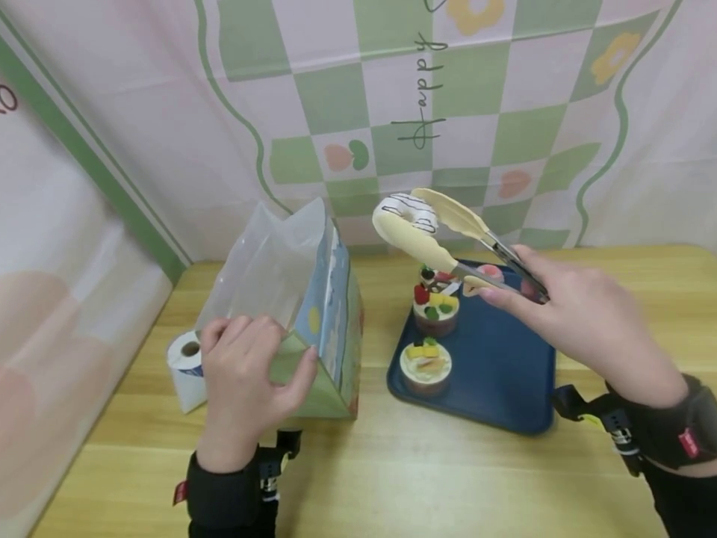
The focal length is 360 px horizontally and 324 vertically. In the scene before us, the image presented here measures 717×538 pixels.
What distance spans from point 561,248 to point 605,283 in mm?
409

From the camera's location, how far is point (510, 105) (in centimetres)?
44.7

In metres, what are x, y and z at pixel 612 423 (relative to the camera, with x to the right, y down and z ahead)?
(0.198, 0.134, 0.278)

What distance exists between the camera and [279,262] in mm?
532

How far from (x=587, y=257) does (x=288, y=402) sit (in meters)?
0.602

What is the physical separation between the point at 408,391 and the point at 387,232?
0.285 m

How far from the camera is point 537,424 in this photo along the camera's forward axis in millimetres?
449

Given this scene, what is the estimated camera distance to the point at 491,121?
1.529 ft

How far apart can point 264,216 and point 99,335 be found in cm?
31.5

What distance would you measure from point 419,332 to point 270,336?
1.114 feet

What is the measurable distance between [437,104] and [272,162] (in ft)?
0.831

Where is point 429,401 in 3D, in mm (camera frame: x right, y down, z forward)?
(98, 205, 495)

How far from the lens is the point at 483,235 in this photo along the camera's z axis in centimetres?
36.7

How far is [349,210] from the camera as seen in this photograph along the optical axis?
0.620m

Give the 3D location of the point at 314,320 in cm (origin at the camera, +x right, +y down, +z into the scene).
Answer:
(-4.2, 5.4, 33.9)

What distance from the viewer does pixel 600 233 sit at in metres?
0.629

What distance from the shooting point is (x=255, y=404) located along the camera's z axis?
28.5cm

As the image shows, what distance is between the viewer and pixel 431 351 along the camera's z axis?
1.548 ft
